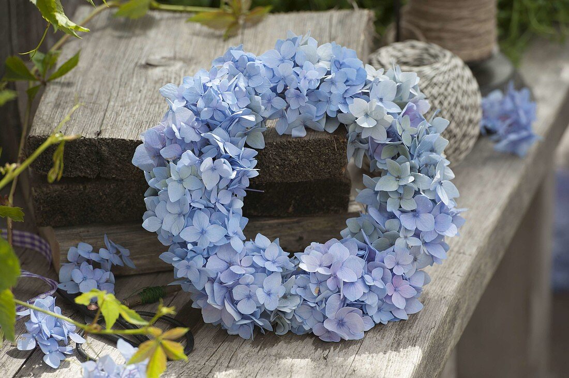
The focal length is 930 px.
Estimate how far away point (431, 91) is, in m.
0.876
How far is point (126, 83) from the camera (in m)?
0.845
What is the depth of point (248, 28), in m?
0.938
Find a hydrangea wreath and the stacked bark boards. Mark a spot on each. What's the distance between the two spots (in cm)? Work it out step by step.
Hydrangea wreath: at (226, 169), depth ≈ 69.3 cm
Stacked bark boards: at (138, 109), depth ≈ 80.2 cm
Offset in the image plane ≈ 9.9 cm
Depth offset = 80.2 − 69.3 = 10.9 cm
Distance = √(offset in the image plane² + depth offset²) = √(9.9² + 10.9²) = 14.7 cm
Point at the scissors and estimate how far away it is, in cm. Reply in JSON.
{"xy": [124, 325], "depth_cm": 75.8}
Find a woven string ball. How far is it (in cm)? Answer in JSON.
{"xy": [440, 89], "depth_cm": 87.9}
